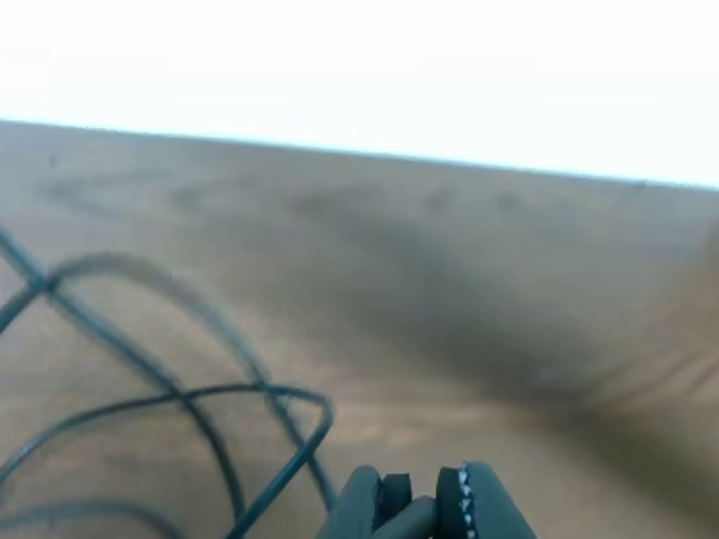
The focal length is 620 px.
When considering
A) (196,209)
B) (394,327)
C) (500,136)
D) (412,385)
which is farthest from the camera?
(500,136)

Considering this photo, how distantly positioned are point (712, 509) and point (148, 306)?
1.402 ft

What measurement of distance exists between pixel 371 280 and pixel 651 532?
279 millimetres

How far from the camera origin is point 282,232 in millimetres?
533

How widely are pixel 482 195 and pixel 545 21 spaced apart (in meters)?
0.185

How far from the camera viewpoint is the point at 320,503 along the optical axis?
1.183 feet

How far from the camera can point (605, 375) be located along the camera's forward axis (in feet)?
1.650

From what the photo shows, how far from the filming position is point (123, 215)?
1.635 feet

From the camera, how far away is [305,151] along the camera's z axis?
63.7 centimetres

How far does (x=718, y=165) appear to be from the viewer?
0.805m

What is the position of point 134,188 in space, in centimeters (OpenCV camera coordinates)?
(-18.1, -6.6, 52.8)

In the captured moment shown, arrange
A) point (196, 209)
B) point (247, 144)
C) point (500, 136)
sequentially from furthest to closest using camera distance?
point (500, 136) → point (247, 144) → point (196, 209)

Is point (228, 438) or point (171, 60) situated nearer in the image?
point (228, 438)

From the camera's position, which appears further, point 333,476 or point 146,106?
point 146,106

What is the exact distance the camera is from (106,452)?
1.162 feet

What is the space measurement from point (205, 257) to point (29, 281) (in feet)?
0.383

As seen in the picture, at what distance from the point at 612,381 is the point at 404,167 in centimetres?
31.0

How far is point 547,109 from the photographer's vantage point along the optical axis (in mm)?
677

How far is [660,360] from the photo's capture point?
1.761ft

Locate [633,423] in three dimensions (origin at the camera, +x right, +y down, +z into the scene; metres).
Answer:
(0.217, 0.122, 0.469)

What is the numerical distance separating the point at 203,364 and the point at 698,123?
0.669m

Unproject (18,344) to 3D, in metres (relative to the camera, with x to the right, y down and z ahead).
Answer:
(-0.203, 0.045, 0.391)

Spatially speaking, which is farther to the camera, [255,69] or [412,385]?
[255,69]
